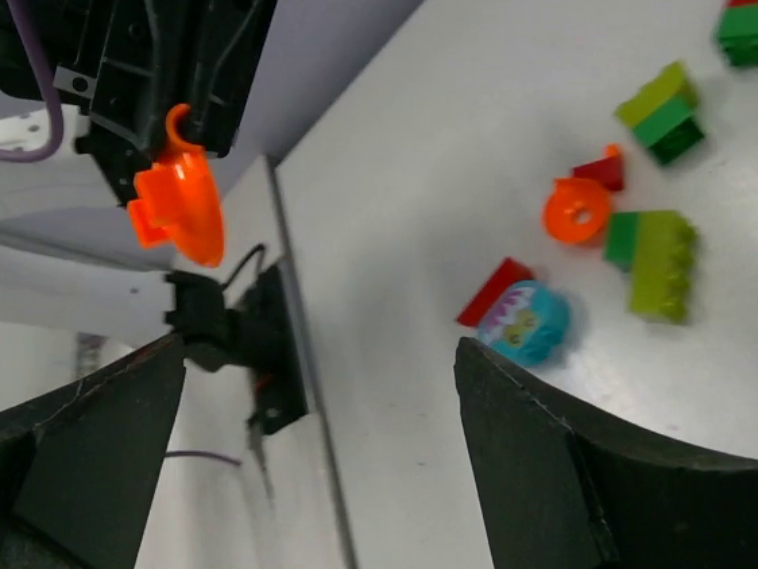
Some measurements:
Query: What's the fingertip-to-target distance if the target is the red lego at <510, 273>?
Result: around 267mm
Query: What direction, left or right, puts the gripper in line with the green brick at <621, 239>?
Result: right
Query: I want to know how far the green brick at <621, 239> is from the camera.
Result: around 327mm
